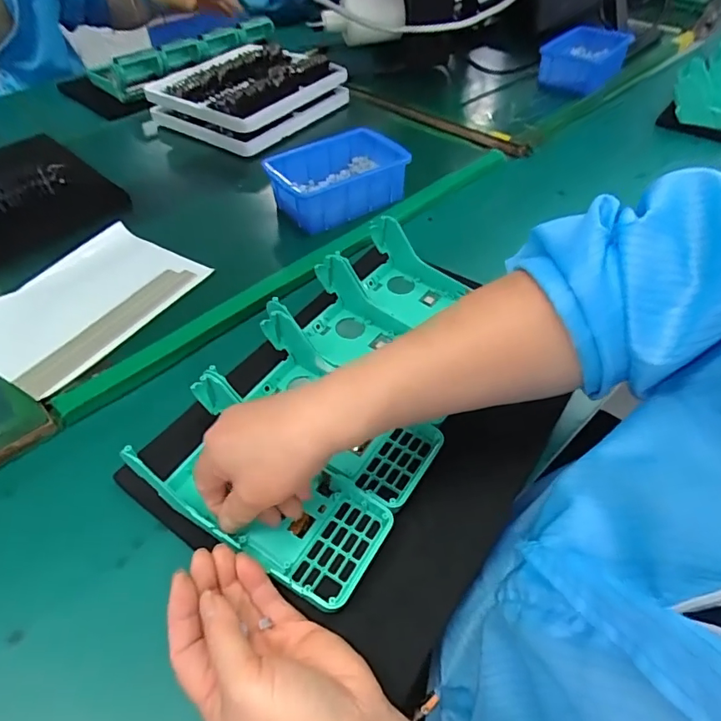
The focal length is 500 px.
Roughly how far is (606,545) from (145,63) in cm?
93.8

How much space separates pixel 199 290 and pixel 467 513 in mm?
324

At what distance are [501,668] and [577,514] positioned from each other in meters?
0.096

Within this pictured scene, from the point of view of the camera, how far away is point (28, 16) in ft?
3.071

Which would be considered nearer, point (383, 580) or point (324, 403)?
point (324, 403)

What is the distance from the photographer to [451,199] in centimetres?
61.3

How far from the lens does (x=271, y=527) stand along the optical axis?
332 mm

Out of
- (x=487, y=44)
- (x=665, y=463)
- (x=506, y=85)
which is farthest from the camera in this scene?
(x=487, y=44)

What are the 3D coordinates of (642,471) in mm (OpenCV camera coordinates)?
(146, 58, 256)

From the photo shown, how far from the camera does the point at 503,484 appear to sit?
0.374 metres

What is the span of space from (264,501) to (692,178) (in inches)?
11.51

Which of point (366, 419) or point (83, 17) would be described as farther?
point (83, 17)

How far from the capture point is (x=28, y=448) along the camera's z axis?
38.8cm

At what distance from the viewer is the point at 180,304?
1.563 feet

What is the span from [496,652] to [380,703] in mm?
72

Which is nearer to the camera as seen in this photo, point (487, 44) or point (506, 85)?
point (506, 85)

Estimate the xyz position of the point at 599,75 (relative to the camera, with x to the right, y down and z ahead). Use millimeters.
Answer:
(378, -451, 785)

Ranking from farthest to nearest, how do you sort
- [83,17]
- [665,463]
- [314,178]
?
[83,17] → [314,178] → [665,463]

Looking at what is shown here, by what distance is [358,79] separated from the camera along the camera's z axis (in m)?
0.806

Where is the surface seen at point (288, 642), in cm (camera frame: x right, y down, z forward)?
(-4.0, 15.8, 27.7)

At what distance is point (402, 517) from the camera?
339 millimetres

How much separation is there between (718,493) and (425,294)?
306mm

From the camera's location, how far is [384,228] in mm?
479
